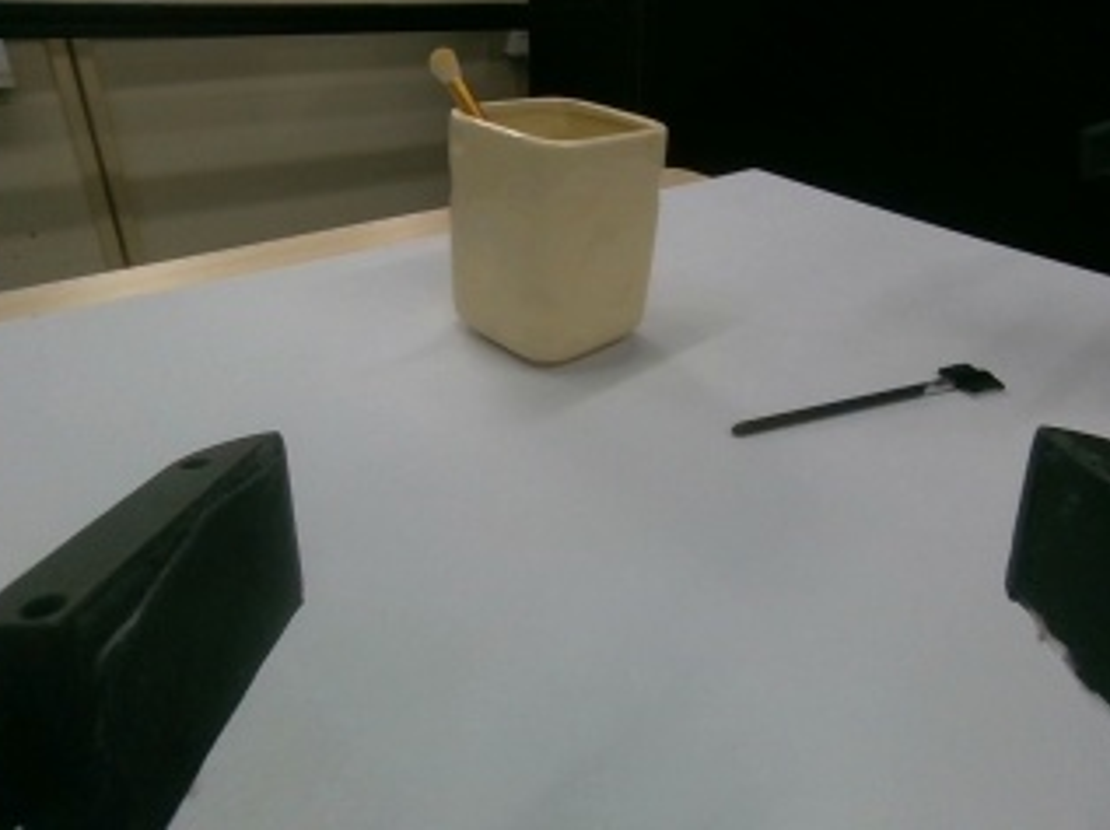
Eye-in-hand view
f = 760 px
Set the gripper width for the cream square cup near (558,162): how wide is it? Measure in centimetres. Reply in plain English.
The physical width of the cream square cup near (558,162) comes out to 9.8 centimetres.
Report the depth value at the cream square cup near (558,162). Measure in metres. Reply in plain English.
The estimated depth of the cream square cup near (558,162) from the camera is 0.318 metres.
